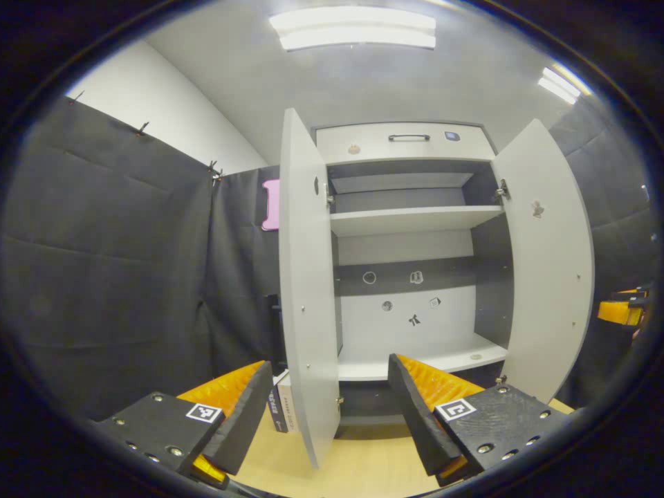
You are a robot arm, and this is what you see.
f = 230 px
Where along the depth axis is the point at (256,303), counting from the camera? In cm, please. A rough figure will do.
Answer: 87
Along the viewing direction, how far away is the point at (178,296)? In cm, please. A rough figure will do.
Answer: 82
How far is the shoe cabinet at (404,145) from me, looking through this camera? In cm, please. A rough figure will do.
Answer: 56
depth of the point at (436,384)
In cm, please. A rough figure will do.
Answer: 9
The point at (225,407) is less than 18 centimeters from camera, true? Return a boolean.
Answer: true
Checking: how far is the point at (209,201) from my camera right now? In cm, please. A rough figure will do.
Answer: 103
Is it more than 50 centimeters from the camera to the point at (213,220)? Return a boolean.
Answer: true
